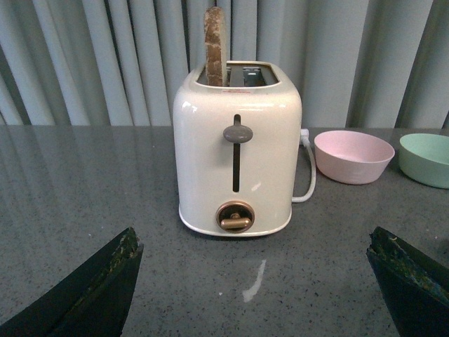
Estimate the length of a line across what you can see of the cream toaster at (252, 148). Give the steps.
True span ≈ 12.0 cm
Endpoints: (175, 148), (297, 148)
Span in the image = 297 − 175 = 122 px
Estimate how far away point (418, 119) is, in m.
0.626
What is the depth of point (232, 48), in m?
0.543
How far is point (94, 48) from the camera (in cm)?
56.5
